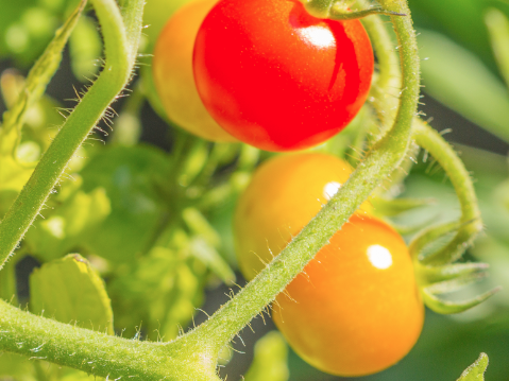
**For a two-finger grasp, how wide is the ripe red tomato at pixel (278, 68)? Round it. Tell me briefly.**
2 centimetres, roughly.

**How far does the ripe red tomato at pixel (278, 68) lie from the point of view of this shot? Round it. Tell me briefly.**
Roughly 13 centimetres.

**Give me the depth of the orange tomato at pixel (183, 72). Round it. Answer in a sentence.**
That's 15 centimetres.

